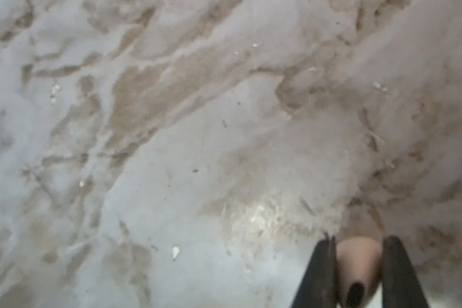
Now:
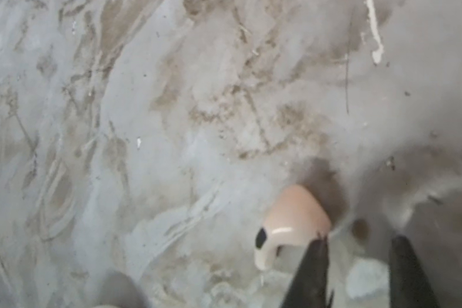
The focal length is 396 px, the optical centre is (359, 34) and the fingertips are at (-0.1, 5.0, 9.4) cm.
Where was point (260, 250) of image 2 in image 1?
out of view
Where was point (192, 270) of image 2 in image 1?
out of view
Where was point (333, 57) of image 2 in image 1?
out of view
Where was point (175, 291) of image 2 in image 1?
out of view
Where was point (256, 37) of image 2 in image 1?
[394, 147]
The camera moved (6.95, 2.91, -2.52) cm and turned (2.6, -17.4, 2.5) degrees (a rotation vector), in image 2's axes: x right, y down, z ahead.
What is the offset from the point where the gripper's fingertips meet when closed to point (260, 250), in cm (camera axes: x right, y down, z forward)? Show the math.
Same point in image 1: out of view, so can't triangulate
Estimated depth ≈ 11.0 cm
Right of the camera ≈ -2.8 cm
Down from the camera ≈ 5.6 cm
From the fingertips = (right, down, depth) − fingertips = (-2.8, 5.6, 11.0) − (-0.1, 5.0, 9.4) = (-2.7, 0.6, 1.6) cm
Would the fingertips close on that exact spot? maybe
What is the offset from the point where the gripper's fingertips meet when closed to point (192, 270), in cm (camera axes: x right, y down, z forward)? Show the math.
Same point in image 1: out of view, so can't triangulate
Estimated depth ≈ 14.0 cm
Right of the camera ≈ -5.9 cm
Down from the camera ≈ 7.9 cm
From the fingertips = (right, down, depth) − fingertips = (-5.9, 7.9, 14.0) − (-0.1, 5.0, 9.4) = (-5.8, 2.9, 4.6) cm
Would the fingertips close on that exact spot? no
